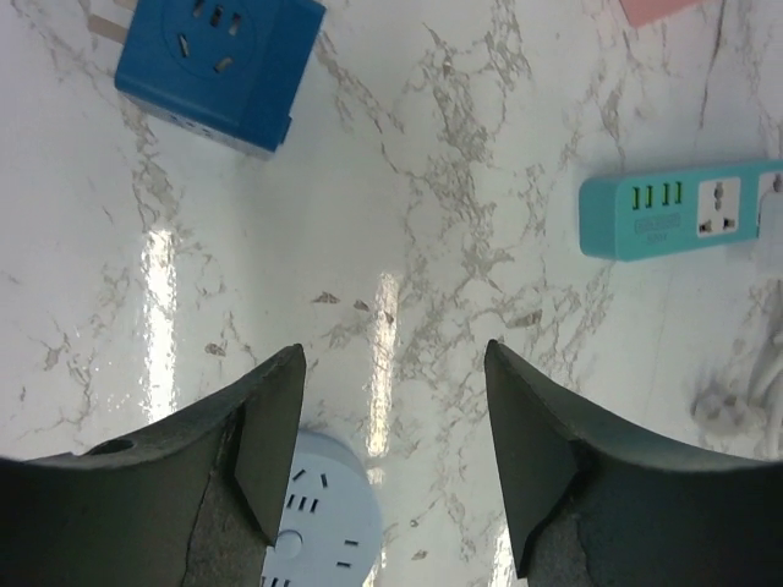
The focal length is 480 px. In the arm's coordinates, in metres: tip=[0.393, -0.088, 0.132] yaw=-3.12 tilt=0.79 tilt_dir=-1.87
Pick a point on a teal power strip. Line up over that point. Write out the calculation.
Teal power strip: at (634, 217)
Spot straight below the gripper: (329, 300)
Error right in the image ≈ 0.171 m
Error up in the image ≈ 0.044 m
Image right, in the arm's axes = (cos(yaw), sin(yaw)) = (cos(-3.12), sin(-3.12)) = (-1.000, -0.022)
Image up, in the arm's axes = (-sin(yaw), cos(yaw)) = (0.022, -1.000)
Move = error right · image right + error up · image up = 0.171 · (-1.000, -0.022) + 0.044 · (0.022, -1.000) = (-0.170, -0.048) m
Goal = tip + move = (0.393, -0.088) + (-0.170, -0.048) = (0.223, -0.136) m
Length of the move = √((-0.170)² + (-0.048)²) = 0.177 m
Lined up already (within 0.02 m)? 0.177 ≥ 0.02, so no
